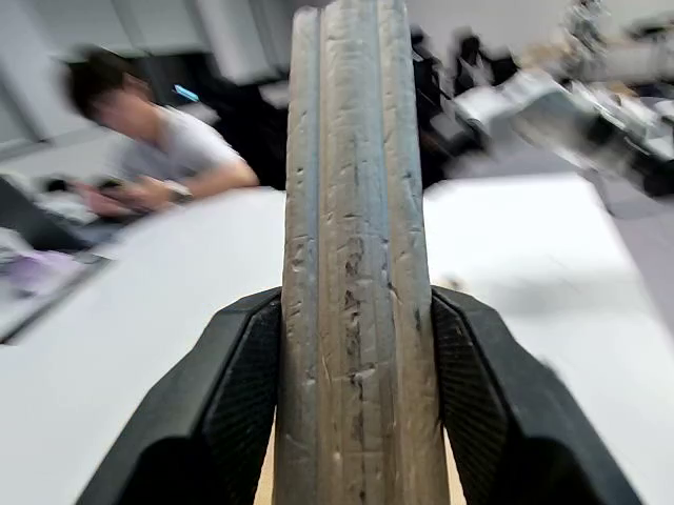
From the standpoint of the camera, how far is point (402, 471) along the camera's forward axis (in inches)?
2.83

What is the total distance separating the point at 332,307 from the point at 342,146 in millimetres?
48

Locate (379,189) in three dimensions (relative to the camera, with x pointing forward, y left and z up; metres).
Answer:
(0.089, -0.009, 0.024)

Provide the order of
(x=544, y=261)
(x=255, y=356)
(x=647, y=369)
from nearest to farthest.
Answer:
1. (x=255, y=356)
2. (x=647, y=369)
3. (x=544, y=261)

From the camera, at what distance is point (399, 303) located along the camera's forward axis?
0.080m

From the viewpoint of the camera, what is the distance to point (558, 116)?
0.313 metres

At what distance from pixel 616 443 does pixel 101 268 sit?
86.5 cm

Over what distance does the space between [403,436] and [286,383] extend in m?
0.030

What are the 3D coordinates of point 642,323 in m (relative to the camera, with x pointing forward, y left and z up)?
(0.317, -0.294, -0.050)

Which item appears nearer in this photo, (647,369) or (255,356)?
(255,356)

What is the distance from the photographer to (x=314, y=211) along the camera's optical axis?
9.1 cm

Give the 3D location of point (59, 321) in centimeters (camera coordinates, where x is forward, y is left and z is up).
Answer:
(53.3, 48.2, -8.0)

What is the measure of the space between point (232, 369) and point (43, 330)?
66.0 cm

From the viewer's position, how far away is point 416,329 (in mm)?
79

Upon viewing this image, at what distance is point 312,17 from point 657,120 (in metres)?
0.378

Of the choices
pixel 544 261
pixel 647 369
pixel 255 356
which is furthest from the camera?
pixel 544 261

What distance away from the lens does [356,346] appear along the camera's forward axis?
77 mm

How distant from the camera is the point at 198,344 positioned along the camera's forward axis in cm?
6.6

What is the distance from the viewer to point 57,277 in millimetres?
667

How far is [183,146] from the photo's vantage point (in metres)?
1.038

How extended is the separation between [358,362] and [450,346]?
0.022 metres

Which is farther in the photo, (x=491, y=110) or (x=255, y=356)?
(x=491, y=110)
